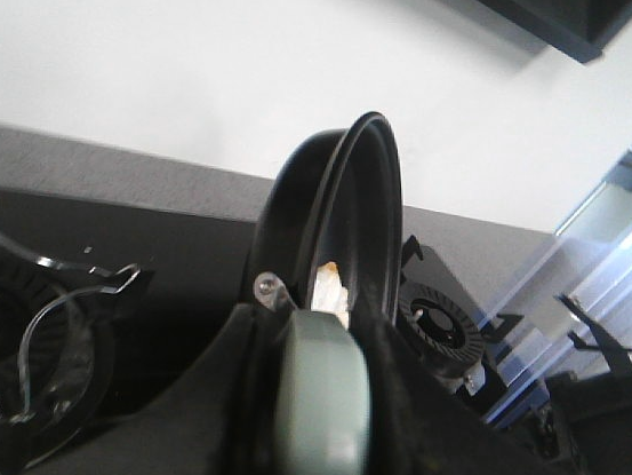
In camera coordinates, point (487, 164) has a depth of 0.878m.
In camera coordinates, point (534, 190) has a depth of 0.983m.
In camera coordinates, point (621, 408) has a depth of 0.364m.
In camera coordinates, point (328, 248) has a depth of 0.251m.
